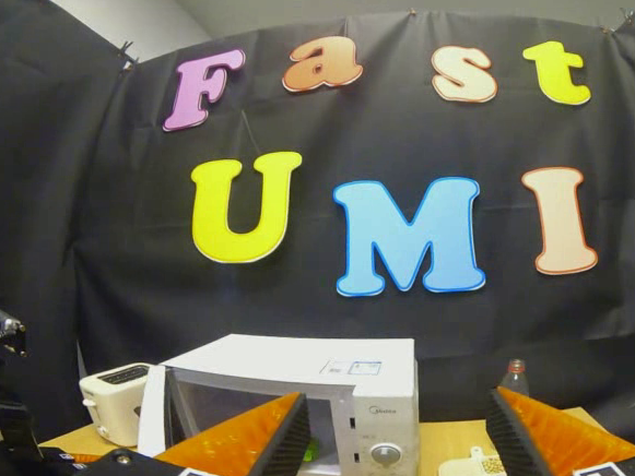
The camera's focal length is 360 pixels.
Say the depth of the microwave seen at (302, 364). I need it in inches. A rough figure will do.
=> About 21 inches
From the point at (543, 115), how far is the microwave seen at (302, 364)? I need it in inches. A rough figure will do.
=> About 36 inches
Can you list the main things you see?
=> Microwave, toaster, bottle, colourful letters, black curtain, table
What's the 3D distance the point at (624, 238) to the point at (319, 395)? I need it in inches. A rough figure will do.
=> About 33 inches
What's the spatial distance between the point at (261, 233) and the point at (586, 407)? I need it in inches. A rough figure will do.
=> About 39 inches
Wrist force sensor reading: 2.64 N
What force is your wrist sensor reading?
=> 2.64 N
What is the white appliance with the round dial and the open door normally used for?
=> Heating food
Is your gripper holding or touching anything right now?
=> No, the gripper's fingers are open with nothing between them.
